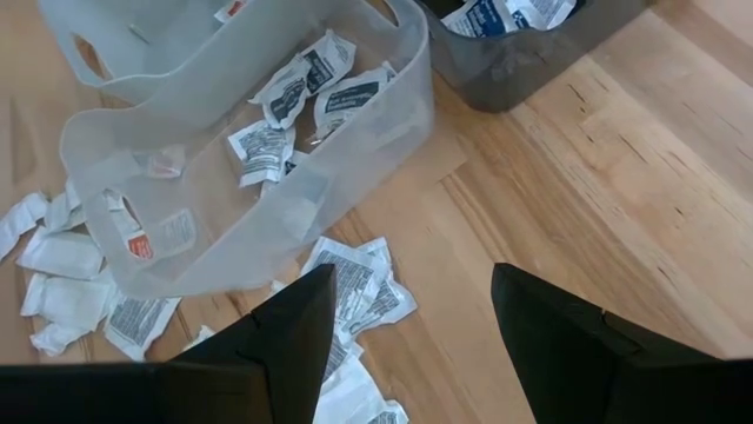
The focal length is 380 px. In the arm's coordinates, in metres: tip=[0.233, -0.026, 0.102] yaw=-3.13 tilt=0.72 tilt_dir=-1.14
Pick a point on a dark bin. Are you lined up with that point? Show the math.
Dark bin: at (495, 68)
Spot straight below the gripper: (470, 300)
Error right in the image: about 0.024 m
Error up in the image: about 0.109 m
Image right, in the arm's axes = (cos(yaw), sin(yaw)) = (cos(-3.13), sin(-3.13)) = (-1.000, -0.012)
Image up, in the arm's axes = (-sin(yaw), cos(yaw)) = (0.012, -1.000)
Move = error right * image right + error up * image up = 0.024 * (-1.000, -0.012) + 0.109 * (0.012, -1.000) = (-0.023, -0.109) m
New position = tip + move = (0.233, -0.026) + (-0.023, -0.109) = (0.210, -0.135) m
Distance to move = sqrt((-0.023)^2 + (-0.109)^2) = 0.111 m
Lined up (within 0.02 m)? 0.111 >= 0.02, so no
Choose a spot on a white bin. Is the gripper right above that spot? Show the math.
White bin: at (247, 233)
Spot straight below the gripper: (470, 300)
Error right in the image: about -0.095 m
Error up in the image: about 0.028 m
Image right, in the arm's axes = (cos(yaw), sin(yaw)) = (cos(-3.13), sin(-3.13)) = (-1.000, -0.012)
Image up, in the arm's axes = (-sin(yaw), cos(yaw)) = (0.012, -1.000)
Move = error right * image right + error up * image up = -0.095 * (-1.000, -0.012) + 0.028 * (0.012, -1.000) = (0.095, -0.027) m
New position = tip + move = (0.233, -0.026) + (0.095, -0.027) = (0.328, -0.053) m
Distance to move = sqrt(0.095^2 + (-0.027)^2) = 0.099 m
Lined up (within 0.02 m)? 0.099 >= 0.02, so no
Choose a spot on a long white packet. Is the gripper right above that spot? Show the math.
Long white packet: at (27, 211)
Spot straight below the gripper: (470, 300)
Error right in the image: about -0.373 m
Error up in the image: about 0.079 m
Image right, in the arm's axes = (cos(yaw), sin(yaw)) = (cos(-3.13), sin(-3.13)) = (-1.000, -0.012)
Image up, in the arm's axes = (-sin(yaw), cos(yaw)) = (0.012, -1.000)
Move = error right * image right + error up * image up = -0.373 * (-1.000, -0.012) + 0.079 * (0.012, -1.000) = (0.374, -0.075) m
New position = tip + move = (0.233, -0.026) + (0.374, -0.075) = (0.607, -0.101) m
Distance to move = sqrt(0.374^2 + (-0.075)^2) = 0.381 m
Lined up (within 0.02 m)? 0.381 >= 0.02, so no
